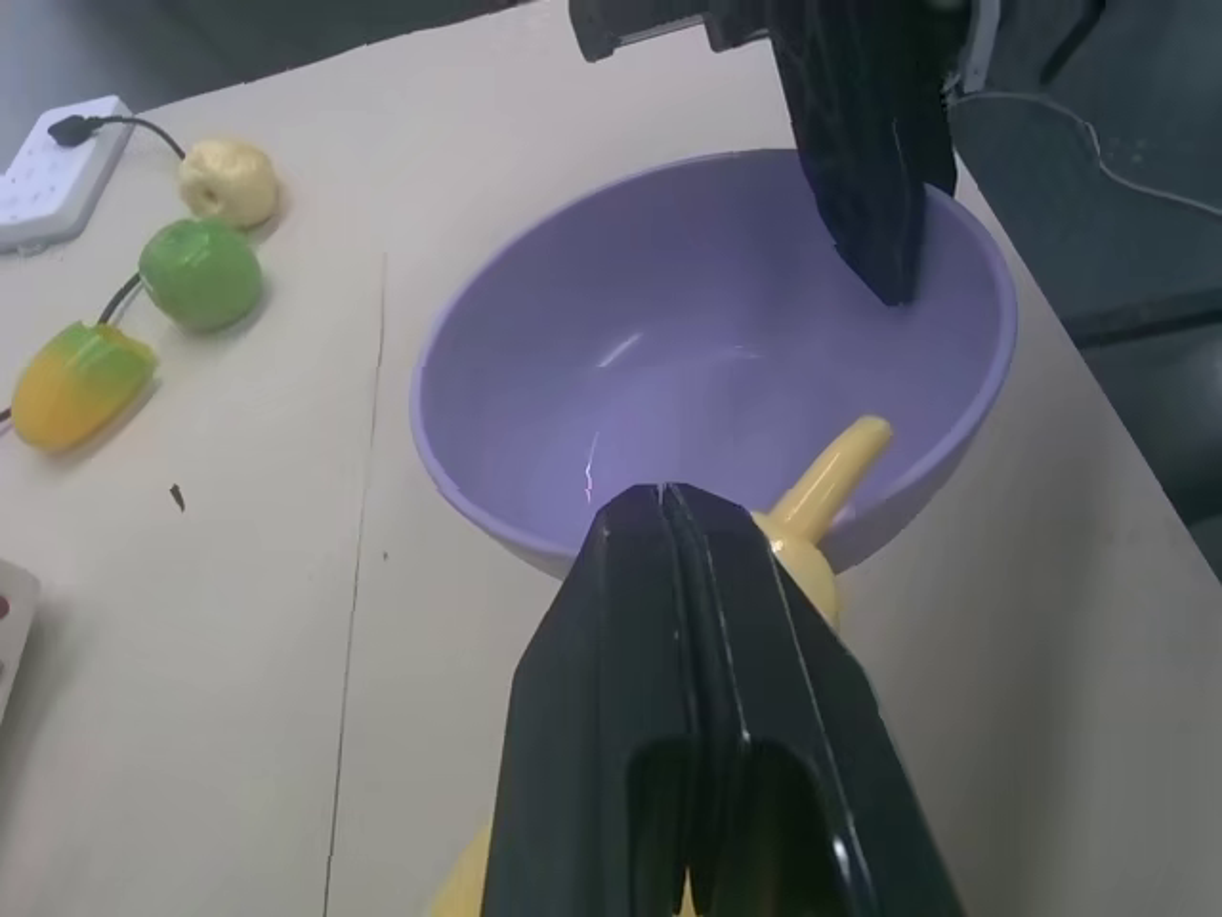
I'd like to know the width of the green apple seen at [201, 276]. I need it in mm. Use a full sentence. From the image, the width of the green apple seen at [201, 276] is estimated at 67 mm.
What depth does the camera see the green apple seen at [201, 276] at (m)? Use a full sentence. The depth of the green apple seen at [201, 276] is 0.46 m.
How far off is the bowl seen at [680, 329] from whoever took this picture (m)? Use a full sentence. Looking through the camera, the bowl seen at [680, 329] is about 0.23 m away.
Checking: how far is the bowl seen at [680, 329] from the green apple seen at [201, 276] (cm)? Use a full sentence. The segment joining the bowl seen at [680, 329] and the green apple seen at [201, 276] has a length of 37 cm.
